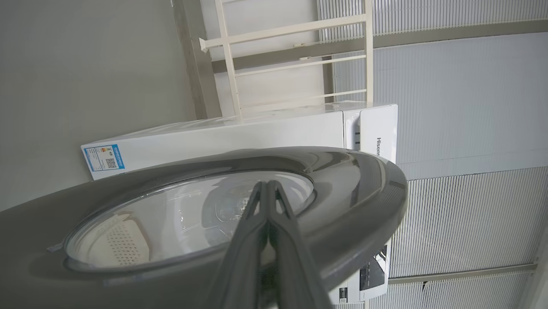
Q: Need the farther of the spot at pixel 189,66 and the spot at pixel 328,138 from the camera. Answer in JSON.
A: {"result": "spot at pixel 189,66"}
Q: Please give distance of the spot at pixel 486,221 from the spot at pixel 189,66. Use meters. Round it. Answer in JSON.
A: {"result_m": 2.0}
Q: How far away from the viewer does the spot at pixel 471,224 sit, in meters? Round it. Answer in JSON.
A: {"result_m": 1.3}
